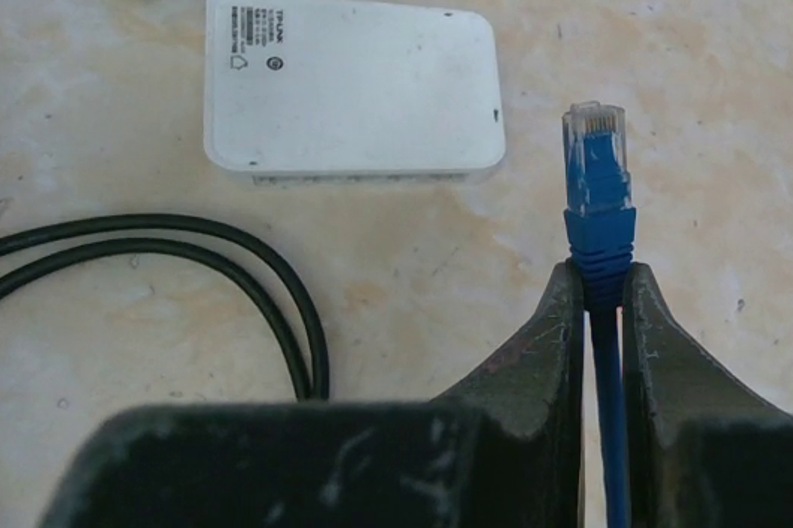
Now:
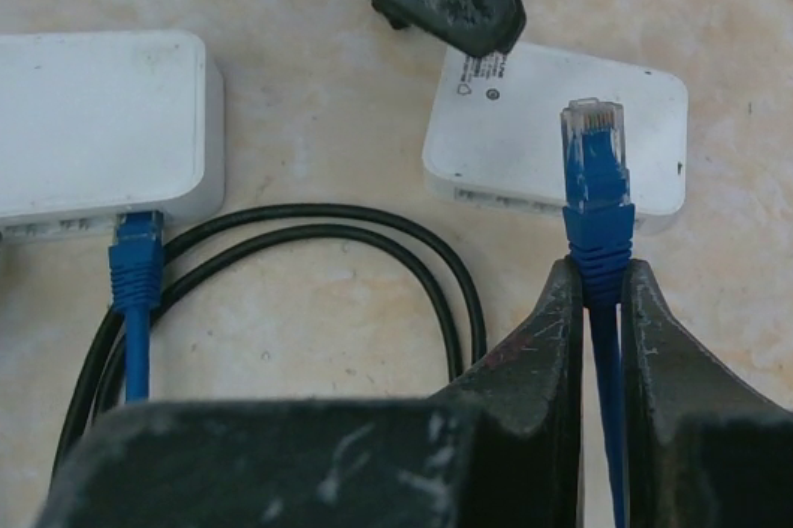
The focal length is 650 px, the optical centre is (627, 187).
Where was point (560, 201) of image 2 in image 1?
[375, 170]
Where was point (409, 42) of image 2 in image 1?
[153, 4]
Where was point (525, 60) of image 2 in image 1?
[306, 17]
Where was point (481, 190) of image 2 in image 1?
[283, 174]
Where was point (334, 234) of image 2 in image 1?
[116, 250]
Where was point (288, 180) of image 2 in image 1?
[33, 197]
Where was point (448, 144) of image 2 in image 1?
[232, 129]
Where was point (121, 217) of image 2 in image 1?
out of view
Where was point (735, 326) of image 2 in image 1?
hidden
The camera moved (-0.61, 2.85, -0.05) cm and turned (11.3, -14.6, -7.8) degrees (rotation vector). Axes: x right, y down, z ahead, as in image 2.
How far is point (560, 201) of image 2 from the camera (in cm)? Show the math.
Same point in image 1: (375, 170)
Lens distortion: small
Without the rotation = (375, 170) rotated by (-11.3, 14.6, 7.8) degrees = (546, 275)
Disparity in y = 275 − 201 = 74 px
Pixels from centre = 275 − 187 = 88 px
Depth = (focal length × move down − pixels from centre × move ahead) ÷ disparity = (650 × 2.85 − 88 × (-0.05)) ÷ 74 = (1852.5 − (-4.4)) ÷ 74 = 1856.9 ÷ 74 = 25.1 cm
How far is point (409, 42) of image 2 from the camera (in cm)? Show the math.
Same point in image 1: (153, 4)
Lens distortion: small
Without the rotation = (153, 4) rotated by (-11.3, 14.6, 7.8) degrees = (399, 109)
Disparity in y = 109 − 42 = 67 px
Pixels from centre = 109 − 187 = -78 px
Depth = (focal length × move down − pixels from centre × move ahead) ÷ disparity = (650 × 2.85 − (-78) × (-0.05)) ÷ 67 = (1852.5 − 3.9) ÷ 67 = 1848.6 ÷ 67 = 27.6 cm
